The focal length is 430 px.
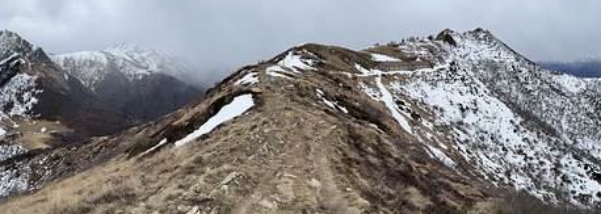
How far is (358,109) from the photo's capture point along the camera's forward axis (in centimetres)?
4244

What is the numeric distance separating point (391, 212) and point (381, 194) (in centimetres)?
209

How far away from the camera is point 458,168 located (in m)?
41.7

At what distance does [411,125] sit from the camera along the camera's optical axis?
52.2 meters

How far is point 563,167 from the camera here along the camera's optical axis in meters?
68.2

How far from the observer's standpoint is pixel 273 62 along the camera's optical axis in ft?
218

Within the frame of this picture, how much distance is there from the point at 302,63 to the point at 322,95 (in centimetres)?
2174

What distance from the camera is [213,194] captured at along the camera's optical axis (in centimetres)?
1390

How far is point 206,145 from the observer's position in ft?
75.4

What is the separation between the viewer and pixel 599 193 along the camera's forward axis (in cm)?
5859

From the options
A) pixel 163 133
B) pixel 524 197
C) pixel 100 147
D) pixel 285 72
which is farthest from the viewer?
pixel 100 147

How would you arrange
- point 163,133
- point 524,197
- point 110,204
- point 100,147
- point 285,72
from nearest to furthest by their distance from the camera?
1. point 110,204
2. point 524,197
3. point 163,133
4. point 285,72
5. point 100,147

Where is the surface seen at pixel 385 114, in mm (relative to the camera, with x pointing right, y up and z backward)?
(9872, -915, -49785)

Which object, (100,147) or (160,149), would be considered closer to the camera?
(160,149)

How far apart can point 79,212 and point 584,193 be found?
218 feet

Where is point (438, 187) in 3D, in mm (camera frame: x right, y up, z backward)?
(7698, -4450, -23432)

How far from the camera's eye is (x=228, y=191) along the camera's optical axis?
570 inches

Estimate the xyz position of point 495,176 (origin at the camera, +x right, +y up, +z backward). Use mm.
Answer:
(23807, -8498, -50841)

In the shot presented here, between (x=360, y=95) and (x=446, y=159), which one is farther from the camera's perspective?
(x=360, y=95)

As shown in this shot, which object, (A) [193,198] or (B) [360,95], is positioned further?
(B) [360,95]

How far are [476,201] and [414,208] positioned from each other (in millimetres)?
6968

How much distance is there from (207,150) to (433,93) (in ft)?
209

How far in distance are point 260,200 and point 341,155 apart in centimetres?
878
